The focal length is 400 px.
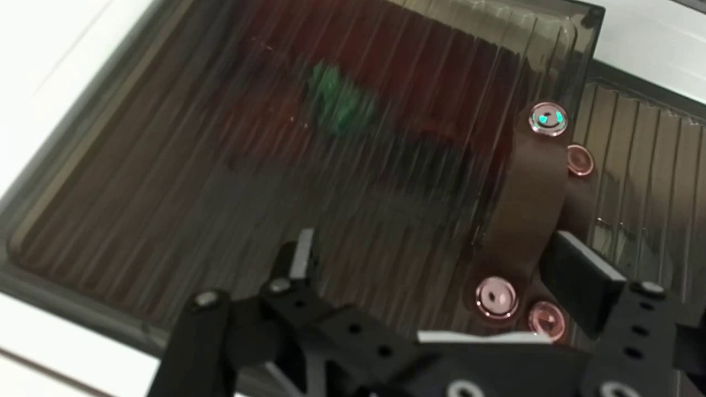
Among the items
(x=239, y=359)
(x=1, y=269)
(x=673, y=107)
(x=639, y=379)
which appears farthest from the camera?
(x=673, y=107)

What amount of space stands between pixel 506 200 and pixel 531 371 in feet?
0.288

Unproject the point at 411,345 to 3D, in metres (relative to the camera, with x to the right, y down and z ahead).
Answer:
(0.012, 0.031, 0.086)

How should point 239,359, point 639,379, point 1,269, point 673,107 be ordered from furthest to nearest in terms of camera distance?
1. point 673,107
2. point 1,269
3. point 239,359
4. point 639,379

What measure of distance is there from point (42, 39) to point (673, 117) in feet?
1.045

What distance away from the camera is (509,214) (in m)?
0.162

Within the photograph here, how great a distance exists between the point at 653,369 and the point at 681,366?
53mm

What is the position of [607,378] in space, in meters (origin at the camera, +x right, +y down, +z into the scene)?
(0.046, 0.033, 0.074)

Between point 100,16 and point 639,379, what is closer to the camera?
point 639,379

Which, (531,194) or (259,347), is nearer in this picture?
(259,347)

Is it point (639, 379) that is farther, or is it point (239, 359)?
point (239, 359)

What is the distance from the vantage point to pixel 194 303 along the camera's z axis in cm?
10.4

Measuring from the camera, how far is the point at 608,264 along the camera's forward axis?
0.422 ft

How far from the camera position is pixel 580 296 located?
0.444 ft

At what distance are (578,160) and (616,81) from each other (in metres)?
0.068

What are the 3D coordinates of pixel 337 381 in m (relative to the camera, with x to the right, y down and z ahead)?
(-0.004, 0.044, 0.099)

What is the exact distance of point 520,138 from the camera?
0.554ft

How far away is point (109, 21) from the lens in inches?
7.73

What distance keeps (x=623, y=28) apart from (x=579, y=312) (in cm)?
17.5

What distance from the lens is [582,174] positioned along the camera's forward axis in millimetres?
185

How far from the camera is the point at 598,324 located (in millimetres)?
128

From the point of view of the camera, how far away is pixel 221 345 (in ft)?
0.300
